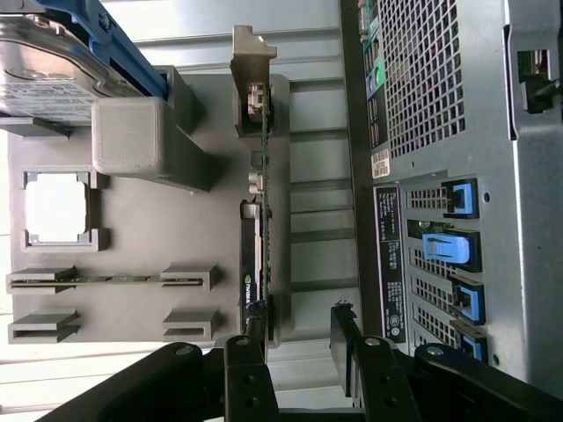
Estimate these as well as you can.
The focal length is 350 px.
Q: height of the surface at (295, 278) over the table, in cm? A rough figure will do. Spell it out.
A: zero centimetres
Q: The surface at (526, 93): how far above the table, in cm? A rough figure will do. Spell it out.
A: seventeen centimetres
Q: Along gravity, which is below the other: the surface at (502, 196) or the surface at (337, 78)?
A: the surface at (337, 78)
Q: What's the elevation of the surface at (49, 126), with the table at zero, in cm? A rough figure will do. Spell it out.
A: three centimetres
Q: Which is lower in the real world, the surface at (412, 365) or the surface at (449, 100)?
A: the surface at (449, 100)
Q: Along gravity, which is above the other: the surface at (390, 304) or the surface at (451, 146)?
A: the surface at (451, 146)
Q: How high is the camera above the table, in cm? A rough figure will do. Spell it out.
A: twenty-eight centimetres
